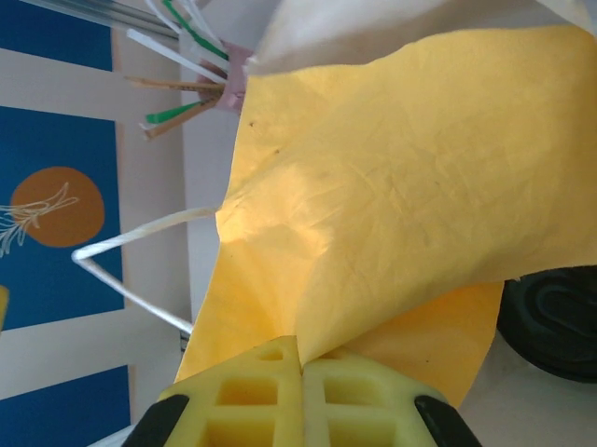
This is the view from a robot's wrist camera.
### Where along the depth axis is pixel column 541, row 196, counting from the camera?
Maybe 91 millimeters.

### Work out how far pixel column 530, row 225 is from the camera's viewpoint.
Pixel column 530, row 225 sits about 89 millimeters away.

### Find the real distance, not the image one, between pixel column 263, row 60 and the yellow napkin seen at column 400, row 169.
Straight line: 114 millimeters.

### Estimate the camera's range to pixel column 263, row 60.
Approximately 180 millimeters.

